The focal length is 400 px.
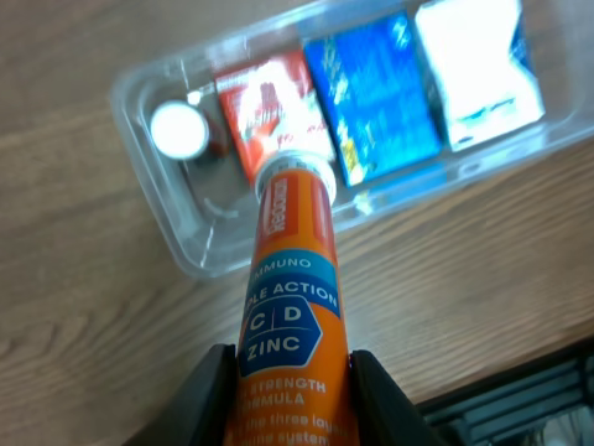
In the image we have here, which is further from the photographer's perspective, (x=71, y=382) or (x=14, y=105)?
(x=71, y=382)

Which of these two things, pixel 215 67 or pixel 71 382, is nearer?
pixel 215 67

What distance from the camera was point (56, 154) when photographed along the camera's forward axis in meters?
0.319

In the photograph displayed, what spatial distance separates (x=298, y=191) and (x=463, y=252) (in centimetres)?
30.4

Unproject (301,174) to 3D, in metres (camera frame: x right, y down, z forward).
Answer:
(0.002, -0.018, 0.148)

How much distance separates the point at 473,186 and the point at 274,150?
19.7 cm

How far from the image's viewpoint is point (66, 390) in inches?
14.13

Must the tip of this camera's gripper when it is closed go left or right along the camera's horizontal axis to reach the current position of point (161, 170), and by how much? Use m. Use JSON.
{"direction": "left", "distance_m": 0.086}

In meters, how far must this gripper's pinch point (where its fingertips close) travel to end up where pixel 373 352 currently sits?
0.327

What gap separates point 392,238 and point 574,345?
242mm

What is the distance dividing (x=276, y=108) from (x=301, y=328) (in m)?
0.243

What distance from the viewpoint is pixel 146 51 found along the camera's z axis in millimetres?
314

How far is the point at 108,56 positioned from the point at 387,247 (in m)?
0.287

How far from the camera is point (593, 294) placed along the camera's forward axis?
42.3 cm

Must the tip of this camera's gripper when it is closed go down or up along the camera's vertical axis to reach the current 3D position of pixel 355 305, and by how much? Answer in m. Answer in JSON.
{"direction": "down", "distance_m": 0.045}

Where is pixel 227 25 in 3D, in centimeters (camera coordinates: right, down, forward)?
(-5.6, -15.8, 31.9)

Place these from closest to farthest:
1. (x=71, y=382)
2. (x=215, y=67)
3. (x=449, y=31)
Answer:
(x=449, y=31)
(x=215, y=67)
(x=71, y=382)

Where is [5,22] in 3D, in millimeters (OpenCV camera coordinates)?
(-219, -150, 295)

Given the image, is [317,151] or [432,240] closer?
[317,151]

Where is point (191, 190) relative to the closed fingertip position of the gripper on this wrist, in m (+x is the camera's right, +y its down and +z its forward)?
(-0.087, -0.062, 0.245)

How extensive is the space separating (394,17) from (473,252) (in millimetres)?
226

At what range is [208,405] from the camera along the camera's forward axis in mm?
66

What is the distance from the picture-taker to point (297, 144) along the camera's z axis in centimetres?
31.1

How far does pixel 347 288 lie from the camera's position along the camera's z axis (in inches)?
15.02

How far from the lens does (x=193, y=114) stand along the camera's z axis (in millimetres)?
216

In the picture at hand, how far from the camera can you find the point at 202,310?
1.191ft

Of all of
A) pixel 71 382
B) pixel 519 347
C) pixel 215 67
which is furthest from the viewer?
pixel 519 347
